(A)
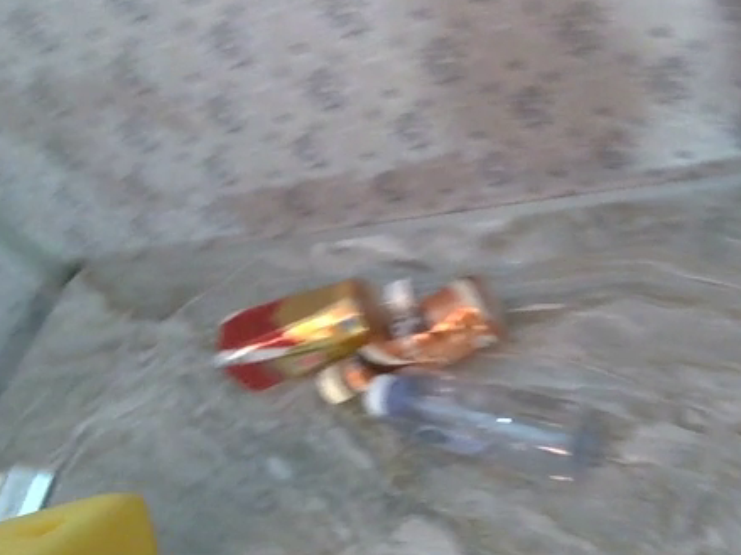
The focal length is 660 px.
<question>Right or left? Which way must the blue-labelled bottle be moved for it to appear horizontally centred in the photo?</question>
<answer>left</answer>
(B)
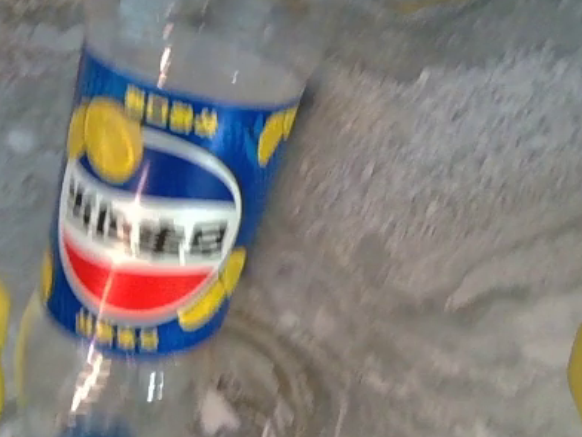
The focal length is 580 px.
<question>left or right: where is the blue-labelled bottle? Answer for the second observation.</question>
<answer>left</answer>
